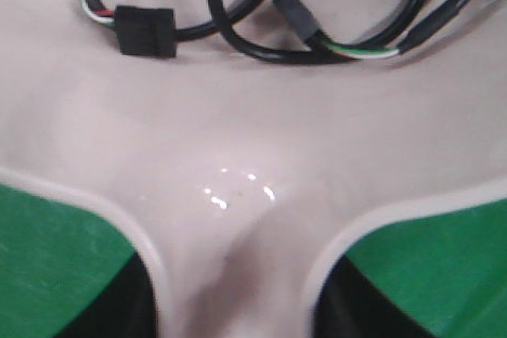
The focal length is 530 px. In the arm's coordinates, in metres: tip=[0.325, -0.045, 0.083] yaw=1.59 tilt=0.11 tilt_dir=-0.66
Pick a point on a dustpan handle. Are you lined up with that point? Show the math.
Dustpan handle: at (231, 332)
Going straight down, the gripper lands at: (235, 267)
Gap right in the picture ≈ 0.000 m
Gap up in the picture ≈ 0.006 m (measured parallel to the ground, though from here the point appears below the landing spot)
Picture right, in the arm's axes = (cos(yaw), sin(yaw)) = (cos(1.59), sin(1.59)) = (-0.019, 1.000)
Picture up, in the arm's axes = (-sin(yaw), cos(yaw)) = (-1.000, -0.019)
Move = gap right × picture right + gap up × picture up = 0.000 × (-0.019, 1.000) + 0.006 × (-1.000, -0.019) = (-0.006, 0.000) m
Goal = tip + move = (0.325, -0.045) + (-0.006, 0.000) = (0.319, -0.045) m
Distance to move = √((-0.006)² + 0.000²) = 0.006 m
Lined up (within 0.02 m)? 0.006 < 0.02, so yes
